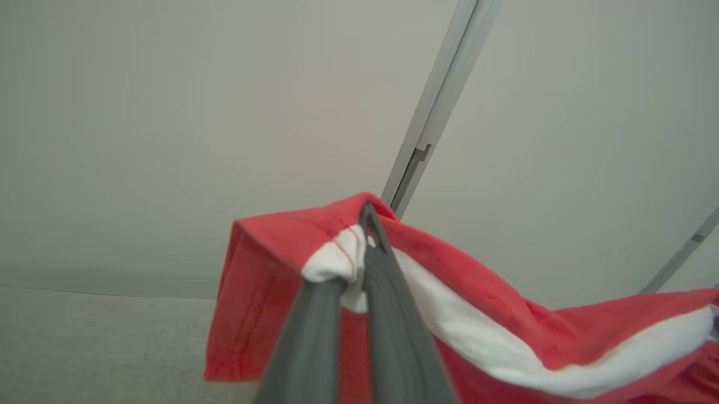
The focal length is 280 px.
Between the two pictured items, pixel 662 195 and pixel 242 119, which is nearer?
pixel 242 119

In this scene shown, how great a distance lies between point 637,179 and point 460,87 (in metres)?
0.55

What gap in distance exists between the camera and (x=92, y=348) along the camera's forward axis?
7.14 inches

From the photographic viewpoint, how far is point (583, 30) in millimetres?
443

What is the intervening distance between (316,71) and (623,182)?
2.424ft

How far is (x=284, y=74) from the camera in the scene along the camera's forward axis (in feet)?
1.28

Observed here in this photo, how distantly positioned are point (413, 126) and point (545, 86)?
9.86 inches

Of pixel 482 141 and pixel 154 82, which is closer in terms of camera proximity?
pixel 154 82

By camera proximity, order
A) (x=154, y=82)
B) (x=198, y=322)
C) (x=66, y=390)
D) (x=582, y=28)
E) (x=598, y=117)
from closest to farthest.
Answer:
(x=66, y=390)
(x=198, y=322)
(x=154, y=82)
(x=582, y=28)
(x=598, y=117)

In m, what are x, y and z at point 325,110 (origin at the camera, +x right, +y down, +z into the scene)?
(-0.050, -0.127, 0.424)

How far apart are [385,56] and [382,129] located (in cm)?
11.0

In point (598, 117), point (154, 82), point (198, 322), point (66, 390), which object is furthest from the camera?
point (598, 117)

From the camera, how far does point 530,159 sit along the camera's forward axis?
1.791 feet

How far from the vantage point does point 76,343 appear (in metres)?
0.18

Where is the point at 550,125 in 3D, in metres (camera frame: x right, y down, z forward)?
(0.366, -0.130, 0.517)

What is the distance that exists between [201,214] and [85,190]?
169 millimetres

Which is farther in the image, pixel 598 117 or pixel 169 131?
pixel 598 117

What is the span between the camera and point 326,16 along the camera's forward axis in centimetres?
36.7

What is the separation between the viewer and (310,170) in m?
0.46

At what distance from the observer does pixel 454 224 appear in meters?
0.59

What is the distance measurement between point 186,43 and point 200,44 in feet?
0.05

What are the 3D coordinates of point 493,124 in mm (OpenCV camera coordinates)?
(244, -125, 494)

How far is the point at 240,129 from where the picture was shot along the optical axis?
412mm
